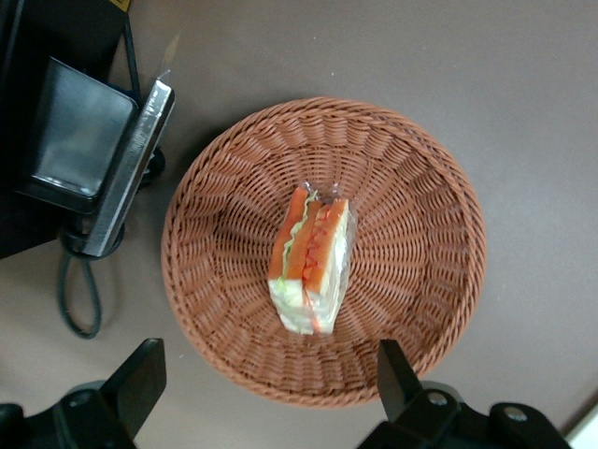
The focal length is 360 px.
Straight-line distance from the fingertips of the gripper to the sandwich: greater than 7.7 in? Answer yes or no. No.
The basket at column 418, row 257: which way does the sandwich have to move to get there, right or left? right
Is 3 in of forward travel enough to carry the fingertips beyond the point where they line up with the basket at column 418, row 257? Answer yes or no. No.
